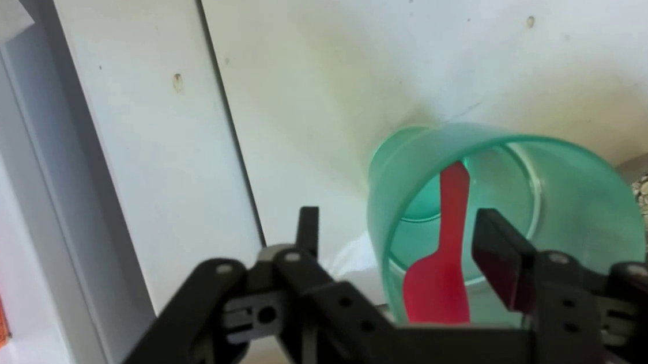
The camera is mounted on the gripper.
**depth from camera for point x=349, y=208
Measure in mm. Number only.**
283

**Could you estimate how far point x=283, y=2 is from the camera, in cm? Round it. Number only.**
26

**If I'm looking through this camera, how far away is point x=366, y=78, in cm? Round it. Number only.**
27

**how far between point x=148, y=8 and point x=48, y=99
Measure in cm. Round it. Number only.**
12

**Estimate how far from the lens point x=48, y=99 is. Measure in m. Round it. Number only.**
0.31

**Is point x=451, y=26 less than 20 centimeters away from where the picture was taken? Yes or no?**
No

